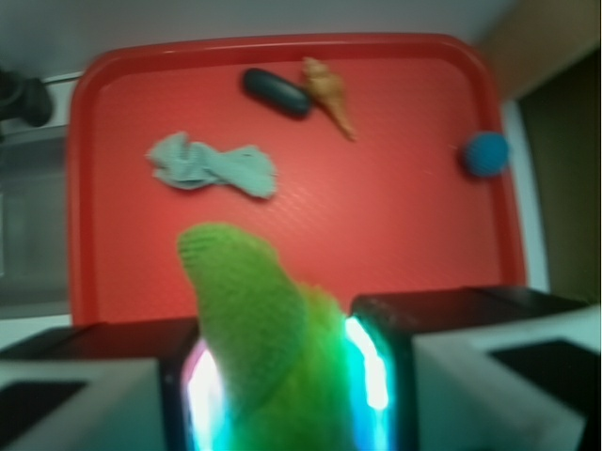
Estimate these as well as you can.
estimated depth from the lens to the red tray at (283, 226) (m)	0.275
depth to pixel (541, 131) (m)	0.279
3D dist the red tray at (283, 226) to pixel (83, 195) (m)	0.175
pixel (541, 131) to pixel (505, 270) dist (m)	0.140
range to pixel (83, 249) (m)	0.254
